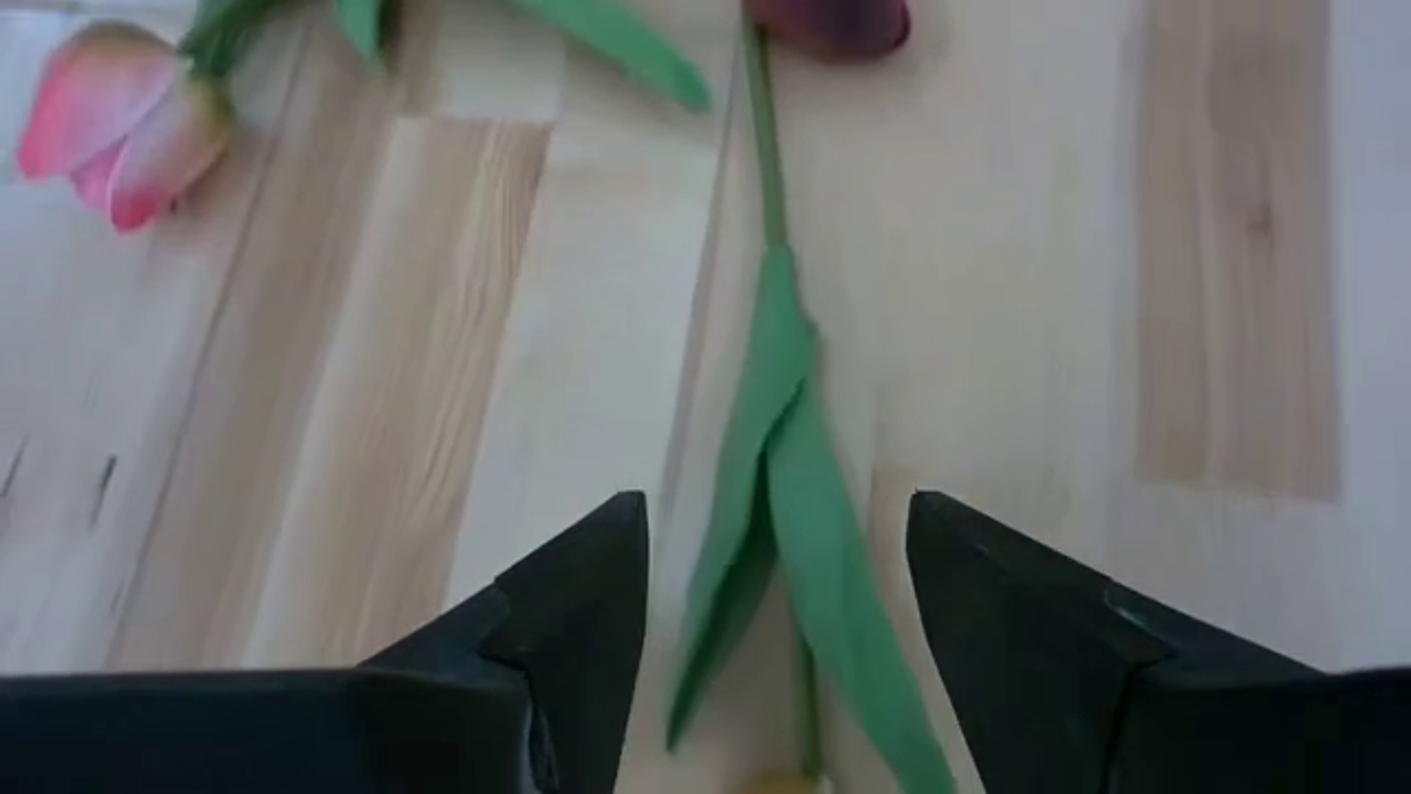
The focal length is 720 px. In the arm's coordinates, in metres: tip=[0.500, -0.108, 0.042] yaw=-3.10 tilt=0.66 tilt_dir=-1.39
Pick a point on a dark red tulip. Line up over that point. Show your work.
Dark red tulip: pixel (865, 40)
Going straight down, the gripper lands at: (782, 549)
Error right in the picture ≈ 0.023 m
Error up in the picture ≈ 0.113 m
Picture right, in the arm's axes = (cos(yaw), sin(yaw)) = (cos(-3.10), sin(-3.10)) = (-0.999, -0.042)
Picture up, in the arm's axes = (-sin(yaw), cos(yaw)) = (0.042, -0.999)
Move = error right · picture right + error up · picture up = 0.023 · (-0.999, -0.042) + 0.113 · (0.042, -0.999) = (-0.018, -0.114) m
New position = tip + move = (0.500, -0.108) + (-0.018, -0.114) = (0.482, -0.222) m
Distance to move = √((-0.018)² + (-0.114)²) = 0.115 m
Lined up to begin with (within 0.02 m)? 0.115 ≥ 0.02, so no
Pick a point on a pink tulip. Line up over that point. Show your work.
Pink tulip: pixel (128, 129)
Going straight down, the gripper lands at: (782, 549)
Error right in the picture ≈ -0.148 m
Error up in the picture ≈ 0.096 m
Picture right, in the arm's axes = (cos(yaw), sin(yaw)) = (cos(-3.10), sin(-3.10)) = (-0.999, -0.042)
Picture up, in the arm's axes = (-sin(yaw), cos(yaw)) = (0.042, -0.999)
Move = error right · picture right + error up · picture up = -0.148 · (-0.999, -0.042) + 0.096 · (0.042, -0.999) = (0.152, -0.090) m
New position = tip + move = (0.500, -0.108) + (0.152, -0.090) = (0.652, -0.198) m
Distance to move = √(0.152² + (-0.090)²) = 0.177 m
Lined up to begin with (within 0.02 m)? 0.177 ≥ 0.02, so no
